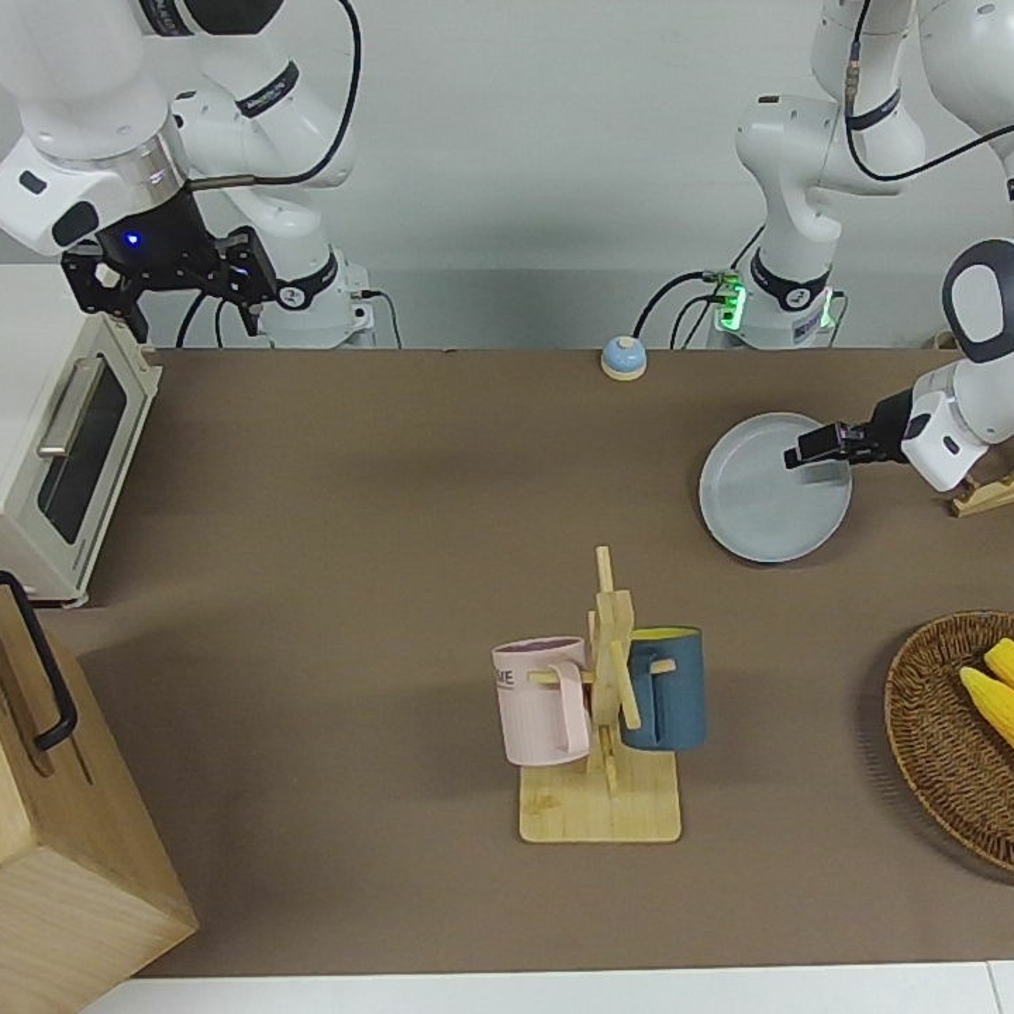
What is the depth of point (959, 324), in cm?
79.6
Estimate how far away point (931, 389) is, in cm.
84.5
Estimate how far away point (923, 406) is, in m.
0.84
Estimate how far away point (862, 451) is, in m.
0.94
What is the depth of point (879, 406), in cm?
90.9
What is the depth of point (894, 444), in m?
0.89
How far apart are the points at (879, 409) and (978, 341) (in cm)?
13.7
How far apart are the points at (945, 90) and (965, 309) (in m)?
0.21
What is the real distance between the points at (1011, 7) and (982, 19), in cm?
2.4
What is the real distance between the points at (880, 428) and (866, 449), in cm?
4.2
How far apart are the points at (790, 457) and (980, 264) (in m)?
0.29
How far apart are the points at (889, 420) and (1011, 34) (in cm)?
35.6
